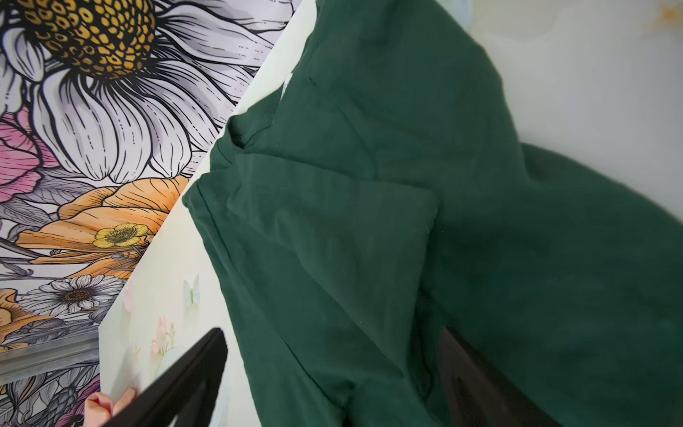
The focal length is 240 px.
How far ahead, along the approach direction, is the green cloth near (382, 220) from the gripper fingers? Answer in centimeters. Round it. 6
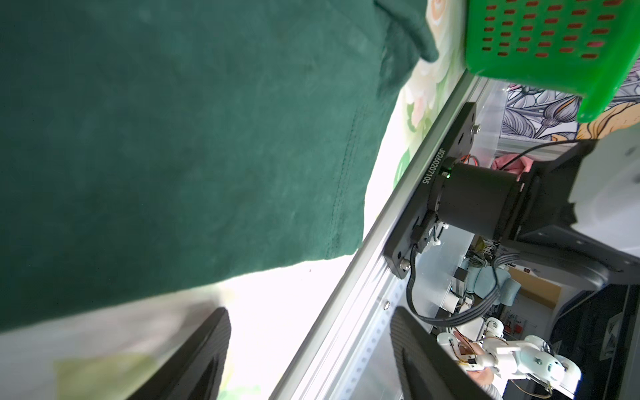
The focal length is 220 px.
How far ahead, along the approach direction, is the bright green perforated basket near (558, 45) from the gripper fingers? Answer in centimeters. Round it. 13
